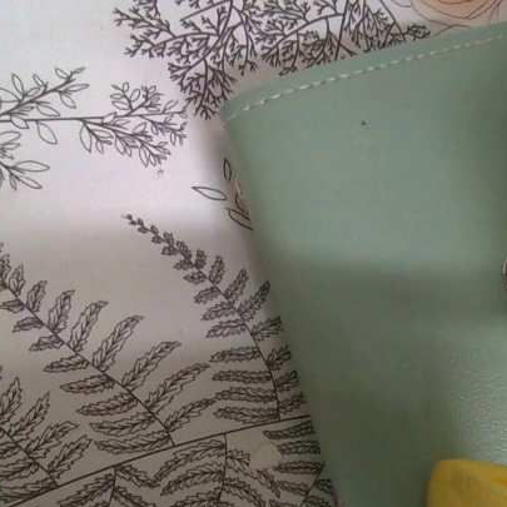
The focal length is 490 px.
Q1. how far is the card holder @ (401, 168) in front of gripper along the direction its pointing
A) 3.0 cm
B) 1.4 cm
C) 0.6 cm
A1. A)

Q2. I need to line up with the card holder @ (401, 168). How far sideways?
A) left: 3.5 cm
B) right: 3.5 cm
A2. B)

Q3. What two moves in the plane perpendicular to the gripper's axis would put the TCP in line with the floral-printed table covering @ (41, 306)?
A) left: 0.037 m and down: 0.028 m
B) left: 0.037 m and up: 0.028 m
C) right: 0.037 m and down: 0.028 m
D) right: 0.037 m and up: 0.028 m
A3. B)

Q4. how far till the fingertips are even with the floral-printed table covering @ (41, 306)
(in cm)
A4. 1.9 cm.

